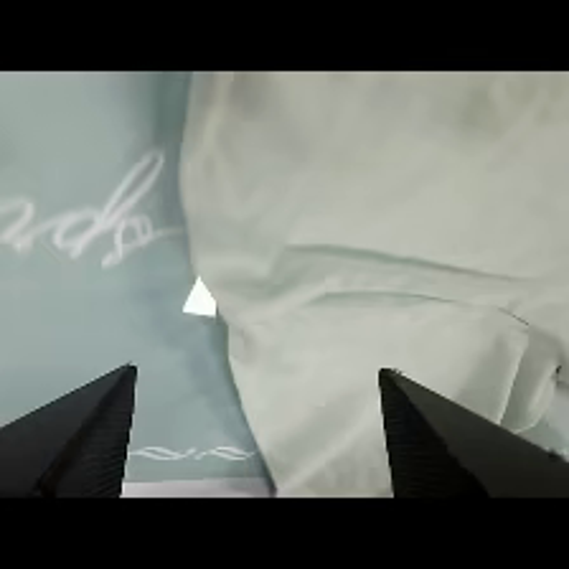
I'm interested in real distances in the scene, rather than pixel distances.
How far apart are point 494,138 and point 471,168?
0.046 ft

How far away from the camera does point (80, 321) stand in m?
0.22

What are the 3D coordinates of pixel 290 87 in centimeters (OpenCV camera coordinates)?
(0.8, -6.7, 19.6)

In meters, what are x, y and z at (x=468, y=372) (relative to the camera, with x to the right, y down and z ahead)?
(0.108, 0.041, 0.323)

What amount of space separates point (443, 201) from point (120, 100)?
13.5 cm

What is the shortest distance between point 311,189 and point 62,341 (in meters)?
0.11

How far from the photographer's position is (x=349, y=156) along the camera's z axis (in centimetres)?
21.9

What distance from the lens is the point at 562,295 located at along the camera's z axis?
317 millimetres

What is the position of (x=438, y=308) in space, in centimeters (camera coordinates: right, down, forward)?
(8.1, 0.7, 28.5)

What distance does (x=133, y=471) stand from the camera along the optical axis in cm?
28.3

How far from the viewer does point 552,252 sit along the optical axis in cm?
29.3

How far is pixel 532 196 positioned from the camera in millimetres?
265

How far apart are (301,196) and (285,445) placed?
0.14m

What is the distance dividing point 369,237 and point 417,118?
49mm

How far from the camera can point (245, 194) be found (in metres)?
0.21

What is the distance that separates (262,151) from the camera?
206 mm

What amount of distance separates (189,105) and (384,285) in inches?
4.69

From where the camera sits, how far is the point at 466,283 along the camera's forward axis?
28.1 centimetres
